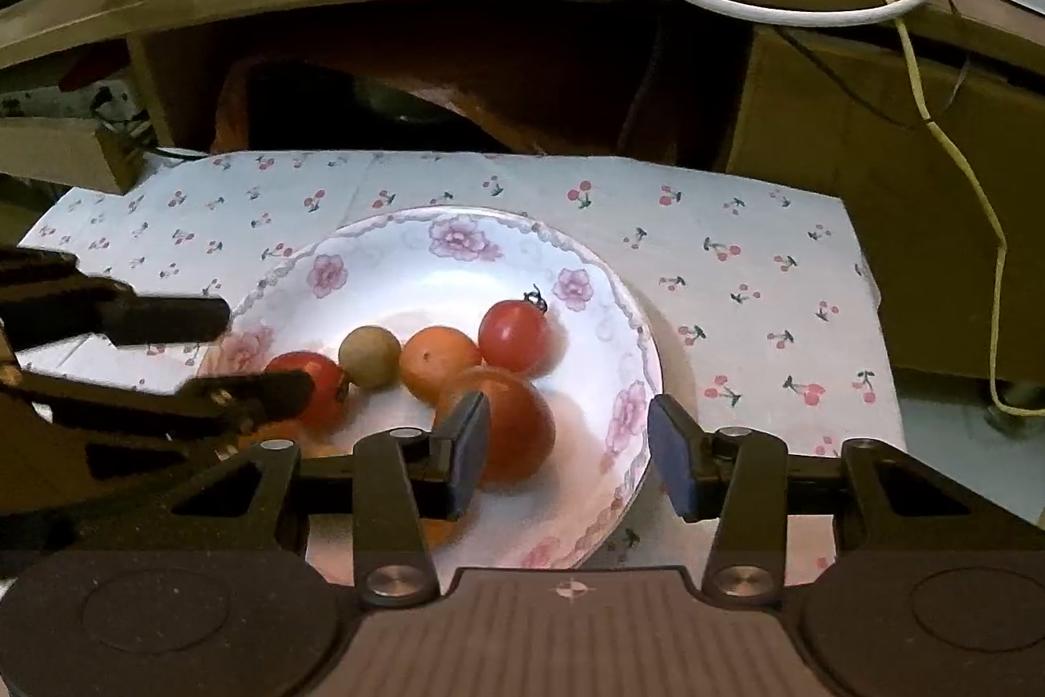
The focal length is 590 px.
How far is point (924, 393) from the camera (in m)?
0.530
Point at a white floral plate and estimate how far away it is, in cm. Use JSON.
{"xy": [403, 272], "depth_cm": 25.6}
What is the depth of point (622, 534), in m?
0.189
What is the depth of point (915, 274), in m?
0.333
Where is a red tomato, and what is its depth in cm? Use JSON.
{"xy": [514, 336], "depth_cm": 21.4}
